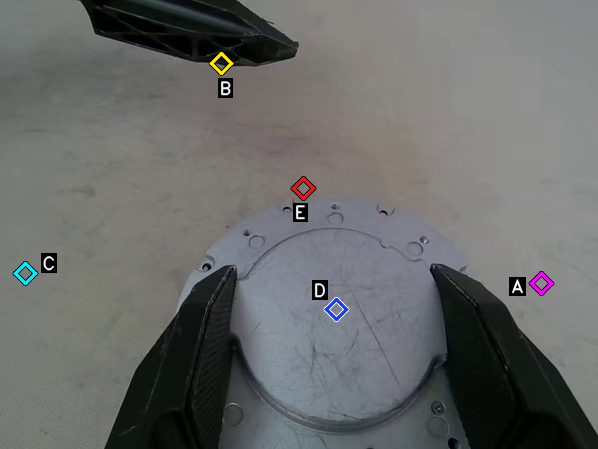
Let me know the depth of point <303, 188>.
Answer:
16.8 centimetres.
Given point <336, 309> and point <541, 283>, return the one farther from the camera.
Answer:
Point <541, 283>.
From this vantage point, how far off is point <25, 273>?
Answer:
13.8 centimetres.
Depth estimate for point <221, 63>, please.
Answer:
14.5 centimetres.
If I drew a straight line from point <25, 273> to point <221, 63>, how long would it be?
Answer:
11.0 centimetres.
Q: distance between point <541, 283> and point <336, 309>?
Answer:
8.6 centimetres.
